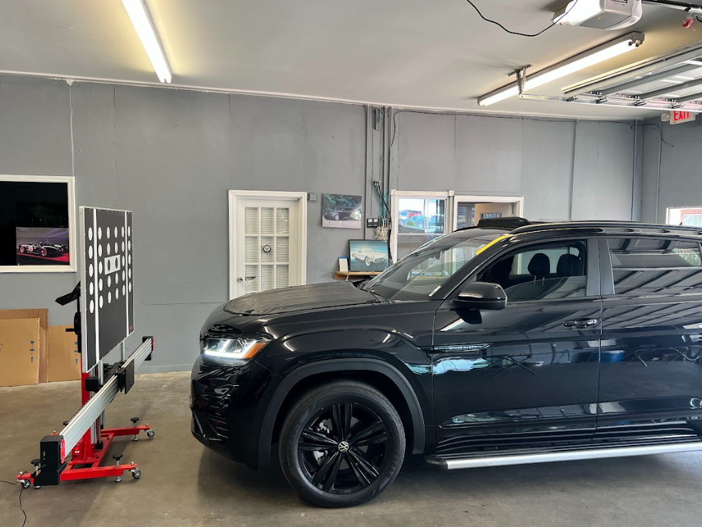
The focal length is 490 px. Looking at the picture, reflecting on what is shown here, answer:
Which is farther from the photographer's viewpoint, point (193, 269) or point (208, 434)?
point (193, 269)

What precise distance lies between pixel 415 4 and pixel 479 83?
2139 mm

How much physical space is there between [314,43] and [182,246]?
9.38ft

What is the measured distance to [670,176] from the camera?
6919 millimetres

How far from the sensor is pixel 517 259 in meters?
3.21

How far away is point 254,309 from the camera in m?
3.13

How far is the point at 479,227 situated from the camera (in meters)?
3.73

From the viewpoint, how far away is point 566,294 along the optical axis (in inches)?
122

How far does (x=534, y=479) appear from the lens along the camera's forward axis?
326 cm

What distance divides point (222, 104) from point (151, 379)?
130 inches

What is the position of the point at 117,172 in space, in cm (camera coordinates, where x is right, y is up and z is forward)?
(-268, 104, 557)

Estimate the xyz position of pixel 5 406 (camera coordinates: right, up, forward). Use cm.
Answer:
(-326, -134, 457)

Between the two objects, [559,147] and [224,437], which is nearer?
[224,437]

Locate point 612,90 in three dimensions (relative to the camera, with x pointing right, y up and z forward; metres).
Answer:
(2.74, 1.80, 5.10)

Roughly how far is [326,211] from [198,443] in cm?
335

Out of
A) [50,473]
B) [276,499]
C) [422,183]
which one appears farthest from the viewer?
[422,183]

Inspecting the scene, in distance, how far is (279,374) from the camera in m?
2.73

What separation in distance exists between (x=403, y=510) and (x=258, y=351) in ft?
4.17

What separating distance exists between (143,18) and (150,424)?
319cm

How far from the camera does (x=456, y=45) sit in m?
4.32

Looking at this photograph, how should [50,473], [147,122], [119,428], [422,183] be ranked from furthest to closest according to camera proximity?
[422,183], [147,122], [119,428], [50,473]

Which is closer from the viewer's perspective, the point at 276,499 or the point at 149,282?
the point at 276,499

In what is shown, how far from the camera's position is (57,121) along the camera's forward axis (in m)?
5.36
